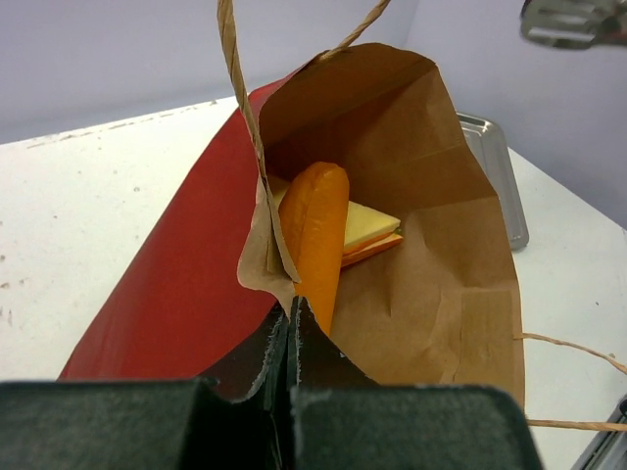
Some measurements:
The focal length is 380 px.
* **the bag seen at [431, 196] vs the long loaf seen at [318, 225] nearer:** the long loaf
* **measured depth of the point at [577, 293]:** 50.9 cm
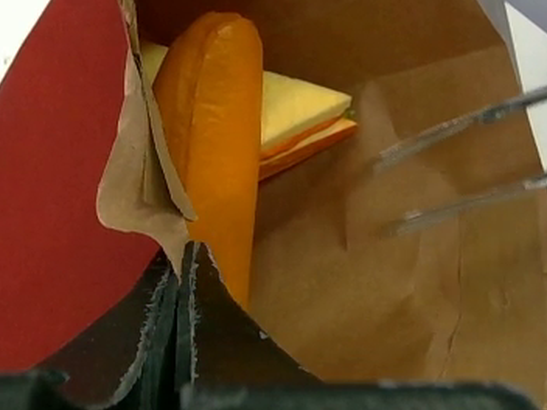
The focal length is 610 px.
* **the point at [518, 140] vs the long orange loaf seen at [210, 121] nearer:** the long orange loaf seen at [210, 121]
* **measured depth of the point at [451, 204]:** 33.9 cm
